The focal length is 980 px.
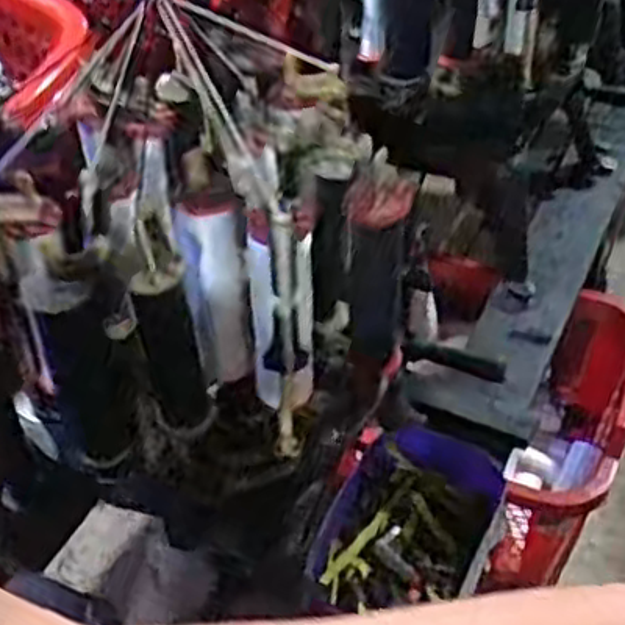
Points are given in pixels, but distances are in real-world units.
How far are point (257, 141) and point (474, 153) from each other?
0.49m

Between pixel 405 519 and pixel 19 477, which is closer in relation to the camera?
pixel 19 477

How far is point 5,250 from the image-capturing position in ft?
2.04

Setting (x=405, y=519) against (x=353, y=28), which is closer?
(x=405, y=519)

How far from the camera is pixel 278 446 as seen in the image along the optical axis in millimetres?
701

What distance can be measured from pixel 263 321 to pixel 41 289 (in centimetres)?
14.7

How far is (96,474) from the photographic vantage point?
2.269ft

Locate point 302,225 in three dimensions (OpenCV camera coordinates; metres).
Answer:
(-0.006, -0.053, 0.601)

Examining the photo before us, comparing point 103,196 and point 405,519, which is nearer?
point 103,196

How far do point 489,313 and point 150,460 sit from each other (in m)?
0.49

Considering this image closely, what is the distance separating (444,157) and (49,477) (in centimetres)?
61.3

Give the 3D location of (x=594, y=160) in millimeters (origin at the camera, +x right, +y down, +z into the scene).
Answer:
(328, -179, 1183)

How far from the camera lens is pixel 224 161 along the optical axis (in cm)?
61.6

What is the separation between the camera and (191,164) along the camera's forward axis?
626 millimetres

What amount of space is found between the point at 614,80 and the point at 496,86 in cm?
24.1

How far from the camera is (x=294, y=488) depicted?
2.320 ft

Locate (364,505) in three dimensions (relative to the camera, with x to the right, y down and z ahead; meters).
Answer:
(0.044, 0.167, 0.861)

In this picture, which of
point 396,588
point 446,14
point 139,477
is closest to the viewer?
point 139,477

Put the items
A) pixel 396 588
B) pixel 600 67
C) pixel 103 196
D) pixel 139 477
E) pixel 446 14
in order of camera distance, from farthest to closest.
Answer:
pixel 600 67 > pixel 446 14 > pixel 396 588 > pixel 139 477 > pixel 103 196

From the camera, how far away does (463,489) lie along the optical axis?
87.6 cm

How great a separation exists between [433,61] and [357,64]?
86mm

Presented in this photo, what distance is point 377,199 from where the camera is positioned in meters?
0.61

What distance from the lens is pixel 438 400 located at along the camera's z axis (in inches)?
37.94
